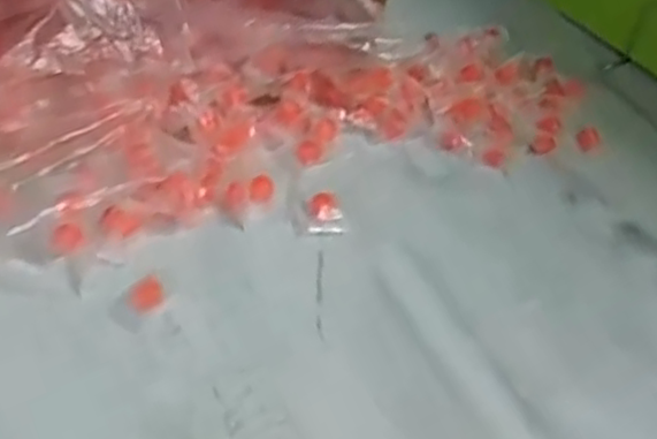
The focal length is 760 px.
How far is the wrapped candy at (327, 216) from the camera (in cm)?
61.5
